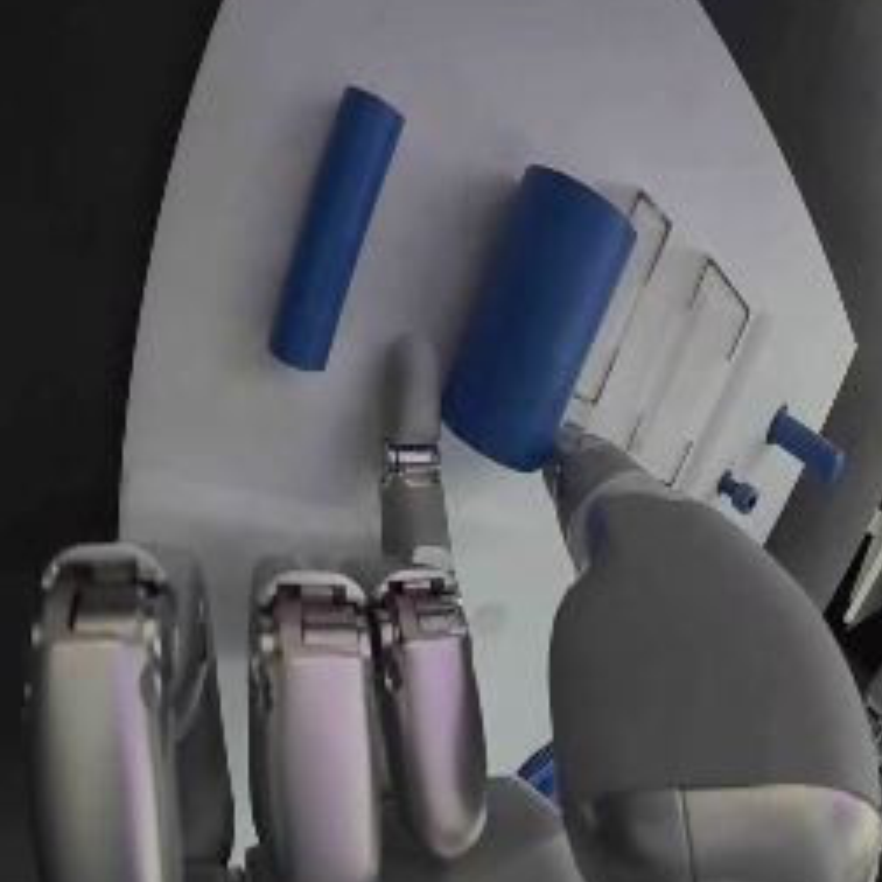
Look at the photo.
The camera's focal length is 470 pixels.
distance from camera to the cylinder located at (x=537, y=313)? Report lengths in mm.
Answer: 111 millimetres
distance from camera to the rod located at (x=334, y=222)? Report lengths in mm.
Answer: 89 millimetres
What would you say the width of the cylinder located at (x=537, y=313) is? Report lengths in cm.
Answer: 3.1 centimetres
